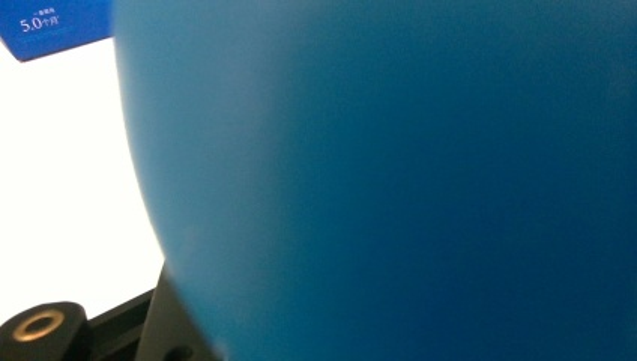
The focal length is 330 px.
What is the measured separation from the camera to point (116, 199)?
0.687 feet

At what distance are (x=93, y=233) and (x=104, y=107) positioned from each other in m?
0.139

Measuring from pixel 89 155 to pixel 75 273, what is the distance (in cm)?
10.1

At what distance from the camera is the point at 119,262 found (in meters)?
0.179

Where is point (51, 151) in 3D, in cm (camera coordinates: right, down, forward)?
(-19.8, -2.1, 24.1)

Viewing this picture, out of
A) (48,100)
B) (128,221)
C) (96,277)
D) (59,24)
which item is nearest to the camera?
(96,277)

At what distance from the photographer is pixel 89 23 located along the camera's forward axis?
35.3cm

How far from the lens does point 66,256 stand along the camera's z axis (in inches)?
7.13

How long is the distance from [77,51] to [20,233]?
9.78 inches

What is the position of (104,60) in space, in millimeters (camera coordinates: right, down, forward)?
(-222, -124, 337)

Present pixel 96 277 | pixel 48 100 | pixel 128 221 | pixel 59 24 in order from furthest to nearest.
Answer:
pixel 59 24 > pixel 48 100 > pixel 128 221 > pixel 96 277

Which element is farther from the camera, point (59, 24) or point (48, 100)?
point (59, 24)

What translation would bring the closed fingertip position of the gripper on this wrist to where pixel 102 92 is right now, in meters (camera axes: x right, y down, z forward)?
(-0.205, -0.086, 0.183)

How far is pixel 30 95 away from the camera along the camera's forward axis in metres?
0.292

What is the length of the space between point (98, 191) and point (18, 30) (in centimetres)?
23.7

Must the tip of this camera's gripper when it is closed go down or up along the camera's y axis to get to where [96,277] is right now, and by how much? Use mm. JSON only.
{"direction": "down", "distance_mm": 45}

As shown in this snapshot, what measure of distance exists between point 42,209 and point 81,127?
0.282 feet

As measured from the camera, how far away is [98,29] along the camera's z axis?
362 mm

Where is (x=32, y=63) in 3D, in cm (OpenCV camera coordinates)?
(-29.3, -11.9, 33.3)

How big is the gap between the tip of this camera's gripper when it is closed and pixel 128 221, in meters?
0.152

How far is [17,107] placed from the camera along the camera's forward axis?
0.279 metres

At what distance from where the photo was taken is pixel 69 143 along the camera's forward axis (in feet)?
0.809

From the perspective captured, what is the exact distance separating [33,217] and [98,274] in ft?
0.223

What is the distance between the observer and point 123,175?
0.225 m

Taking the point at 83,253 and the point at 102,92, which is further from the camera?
the point at 102,92
